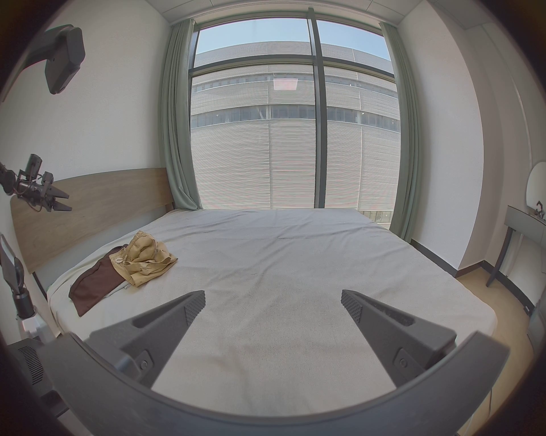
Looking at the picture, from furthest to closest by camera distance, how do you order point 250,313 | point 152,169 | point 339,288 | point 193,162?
point 193,162 > point 152,169 > point 339,288 > point 250,313

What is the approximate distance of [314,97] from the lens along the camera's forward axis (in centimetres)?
125.5

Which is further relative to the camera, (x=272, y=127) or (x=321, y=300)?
(x=272, y=127)

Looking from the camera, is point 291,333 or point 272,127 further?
point 272,127

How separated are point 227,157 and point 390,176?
178.0 cm

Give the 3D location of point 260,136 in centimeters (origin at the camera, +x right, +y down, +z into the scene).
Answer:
(-12.1, -83.5, 138.0)

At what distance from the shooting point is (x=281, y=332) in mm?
304

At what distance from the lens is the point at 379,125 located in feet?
3.903

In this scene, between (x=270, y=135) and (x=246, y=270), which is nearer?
(x=246, y=270)

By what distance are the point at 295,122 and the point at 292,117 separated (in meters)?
0.055

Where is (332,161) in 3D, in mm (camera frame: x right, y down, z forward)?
(596, -557, 1344)

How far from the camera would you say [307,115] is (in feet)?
4.325

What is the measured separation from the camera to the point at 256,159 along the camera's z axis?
1444mm

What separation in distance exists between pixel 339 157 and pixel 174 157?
5.441ft

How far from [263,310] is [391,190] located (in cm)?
178.7

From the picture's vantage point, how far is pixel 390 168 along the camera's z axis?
1.302 meters

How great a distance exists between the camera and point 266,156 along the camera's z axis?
143.9 cm

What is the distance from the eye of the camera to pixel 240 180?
1.499 meters

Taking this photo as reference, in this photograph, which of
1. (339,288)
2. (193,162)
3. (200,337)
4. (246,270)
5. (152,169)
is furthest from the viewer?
(193,162)

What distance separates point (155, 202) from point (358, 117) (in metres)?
2.211

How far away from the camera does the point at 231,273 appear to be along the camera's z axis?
0.527 metres

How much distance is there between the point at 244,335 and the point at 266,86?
1908 mm

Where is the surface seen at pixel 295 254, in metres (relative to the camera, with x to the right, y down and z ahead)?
(0.104, 0.164, 0.654)
